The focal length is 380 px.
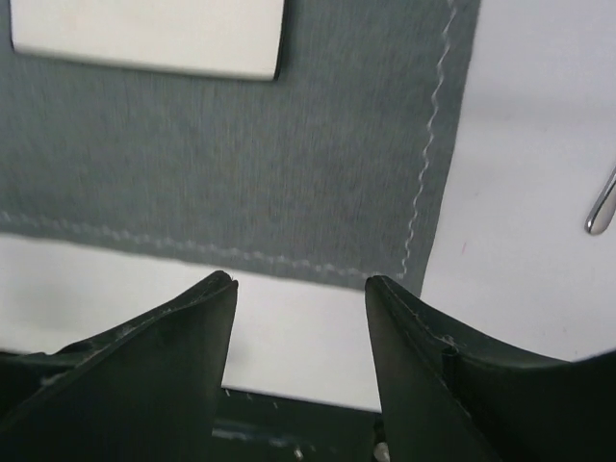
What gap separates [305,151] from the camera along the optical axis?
32.3 cm

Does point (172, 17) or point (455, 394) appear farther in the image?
point (172, 17)

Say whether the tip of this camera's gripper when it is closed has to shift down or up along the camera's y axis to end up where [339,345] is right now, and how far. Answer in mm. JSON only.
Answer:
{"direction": "down", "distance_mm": 104}

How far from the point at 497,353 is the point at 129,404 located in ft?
0.209

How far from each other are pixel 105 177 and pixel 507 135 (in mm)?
354

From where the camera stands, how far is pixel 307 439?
0.448 metres

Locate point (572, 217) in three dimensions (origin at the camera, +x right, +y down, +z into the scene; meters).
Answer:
(0.230, -0.009, 0.322)

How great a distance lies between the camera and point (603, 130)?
0.964ft

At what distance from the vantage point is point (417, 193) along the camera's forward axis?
0.327m

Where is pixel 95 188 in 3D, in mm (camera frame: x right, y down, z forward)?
(-198, -38, 355)

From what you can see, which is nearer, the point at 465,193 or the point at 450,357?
the point at 450,357

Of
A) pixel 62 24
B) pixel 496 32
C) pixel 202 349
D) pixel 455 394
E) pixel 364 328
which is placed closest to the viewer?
pixel 455 394

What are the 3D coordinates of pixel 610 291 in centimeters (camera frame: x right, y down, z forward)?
(28.1, 5.8, 34.4)

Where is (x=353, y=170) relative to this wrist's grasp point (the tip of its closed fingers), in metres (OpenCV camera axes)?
(0.044, -0.068, 0.176)

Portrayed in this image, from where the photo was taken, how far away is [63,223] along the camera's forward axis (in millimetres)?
372

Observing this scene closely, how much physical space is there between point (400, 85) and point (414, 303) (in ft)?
0.787

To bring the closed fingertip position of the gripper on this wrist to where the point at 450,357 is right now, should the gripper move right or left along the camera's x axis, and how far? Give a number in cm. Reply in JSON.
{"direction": "right", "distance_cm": 2.7}

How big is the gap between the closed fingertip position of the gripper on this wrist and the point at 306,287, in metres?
0.226

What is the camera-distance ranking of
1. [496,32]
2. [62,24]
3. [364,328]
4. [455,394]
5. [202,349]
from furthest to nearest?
[364,328] → [62,24] → [496,32] → [202,349] → [455,394]

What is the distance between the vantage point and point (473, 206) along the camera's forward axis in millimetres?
327

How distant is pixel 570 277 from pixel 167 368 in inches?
14.98

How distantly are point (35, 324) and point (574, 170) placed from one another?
56.4 centimetres

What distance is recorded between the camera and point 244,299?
0.385m

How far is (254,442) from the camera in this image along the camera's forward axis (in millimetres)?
458

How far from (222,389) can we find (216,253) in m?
0.174

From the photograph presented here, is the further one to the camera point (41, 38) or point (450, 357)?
point (41, 38)

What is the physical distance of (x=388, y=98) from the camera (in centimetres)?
30.1
